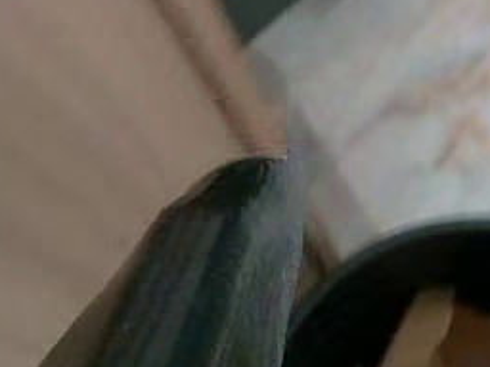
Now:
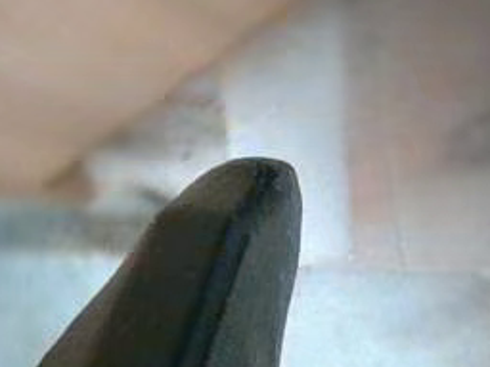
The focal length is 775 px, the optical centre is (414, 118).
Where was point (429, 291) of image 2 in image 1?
out of view
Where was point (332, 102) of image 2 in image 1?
out of view
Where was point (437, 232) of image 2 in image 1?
out of view
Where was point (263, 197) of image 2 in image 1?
on the gripper
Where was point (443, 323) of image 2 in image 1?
out of view
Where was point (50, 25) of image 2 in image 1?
out of view
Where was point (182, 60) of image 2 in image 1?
out of view
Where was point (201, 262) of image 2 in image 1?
on the gripper
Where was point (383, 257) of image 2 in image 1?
out of view
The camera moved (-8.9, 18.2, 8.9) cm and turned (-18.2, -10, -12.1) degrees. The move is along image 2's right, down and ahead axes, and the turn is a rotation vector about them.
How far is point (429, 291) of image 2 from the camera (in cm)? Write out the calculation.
Match in image 1: out of view, so can't triangulate
Depth: about 66.5 cm
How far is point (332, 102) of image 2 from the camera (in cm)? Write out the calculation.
Match in image 1: out of view, so can't triangulate
Depth: about 70.9 cm
